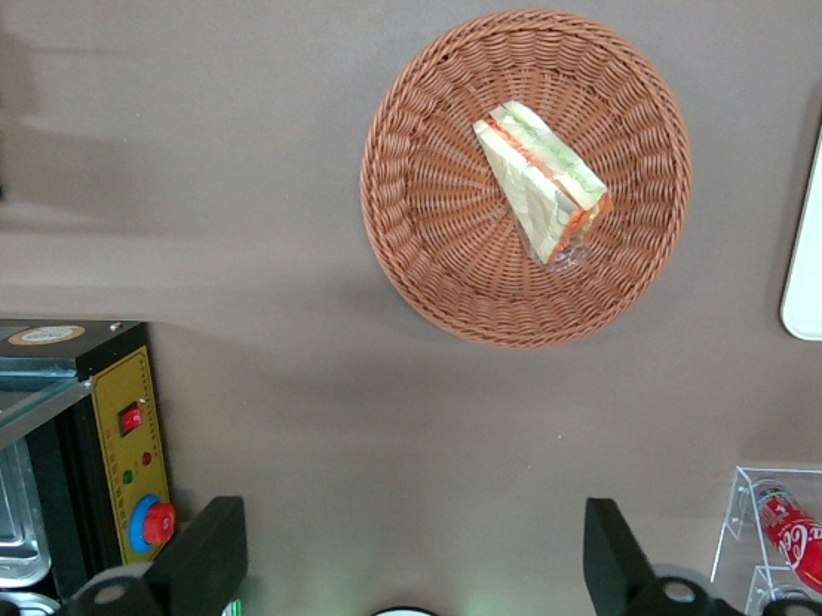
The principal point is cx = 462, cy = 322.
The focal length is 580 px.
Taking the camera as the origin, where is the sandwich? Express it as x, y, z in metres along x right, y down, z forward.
(0.061, -0.110, 0.452)
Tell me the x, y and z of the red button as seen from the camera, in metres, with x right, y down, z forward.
(-0.326, 0.097, 0.564)
